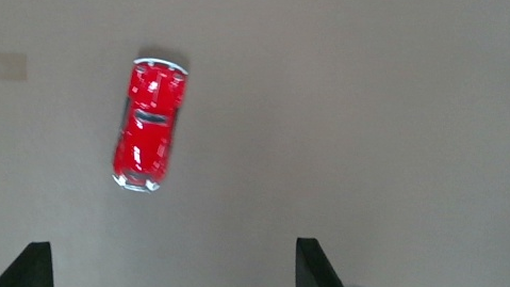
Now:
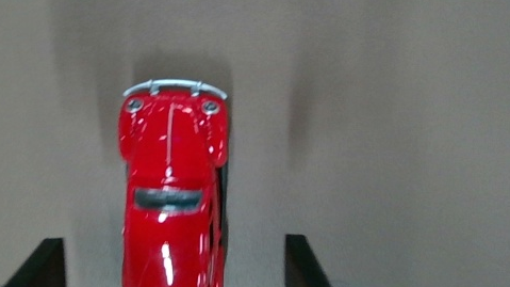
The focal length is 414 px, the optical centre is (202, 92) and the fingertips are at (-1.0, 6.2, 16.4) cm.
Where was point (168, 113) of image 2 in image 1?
[157, 77]
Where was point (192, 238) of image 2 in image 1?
[158, 139]
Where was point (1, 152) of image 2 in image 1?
[54, 80]
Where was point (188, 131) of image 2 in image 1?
[166, 88]
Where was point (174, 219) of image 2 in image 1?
[151, 128]
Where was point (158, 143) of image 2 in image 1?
[150, 90]
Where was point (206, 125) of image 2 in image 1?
[175, 86]
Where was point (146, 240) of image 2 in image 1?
[135, 137]
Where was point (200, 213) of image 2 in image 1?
[164, 127]
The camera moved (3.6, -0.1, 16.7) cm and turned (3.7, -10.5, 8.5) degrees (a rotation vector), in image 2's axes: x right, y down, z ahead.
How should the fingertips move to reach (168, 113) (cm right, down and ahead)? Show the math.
Same point in image 1: (157, 77)
Lens distortion: small
Corrected for the turn = (157, 77) rotated by (-3.7, 10.5, -8.5) degrees = (233, 105)
Disparity in x = 233 - 168 = 65 px
Pixels from centre = 233 - 202 = 31 px
Depth = (focal length * move right - pixels from centre * move ahead) / disparity = (414 * 3.6 - 31 * 16.7) / 65 = (1490.4 - 517.7) / 65 = 972.7 / 65 = 15.0 cm
Right of the camera = (x - centre x) * depth / focal length = (168 - 202) * 15.0 / 414 = -1.2 cm
Down from the camera = (y - centre y) * depth / focal length = (113 - 92) * 15.0 / 414 = 0.8 cm
Offset = (right, down, depth) - fingertips = (-1.2, 0.8, 15.0) - (-1.0, 6.2, 16.4) = (-0.2, -5.4, -1.4) cm
Between the fingers? no
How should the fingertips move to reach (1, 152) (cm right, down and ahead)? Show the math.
Same point in image 1: (54, 80)
Lens distortion: small
Corrected for the turn = (54, 80) rotated by (-3.7, 10.5, -8.5) degrees = (137, 122)
Disparity in x = 137 - 1 = 136 px
Pixels from centre = 137 - 202 = -65 px
Depth = (focal length * move right - pixels from centre * move ahead) / disparity = (414 * 3.6 - (-65) * 16.7) / 136 = (1490.4 - (-1085.5)) / 136 = 2575.9 / 136 = 18.9 cm
Right of the camera = (x - centre x) * depth / focal length = (1 - 202) * 18.9 / 414 = -9.2 cm
Down from the camera = (y - centre y) * depth / focal length = (152 - 92) * 18.9 / 414 = 2.7 cm
Offset = (right, down, depth) - fingertips = (-9.2, 2.7, 18.9) - (-1.0, 6.2, 16.4) = (-8.2, -3.5, 2.5) cm
Between the fingers? no
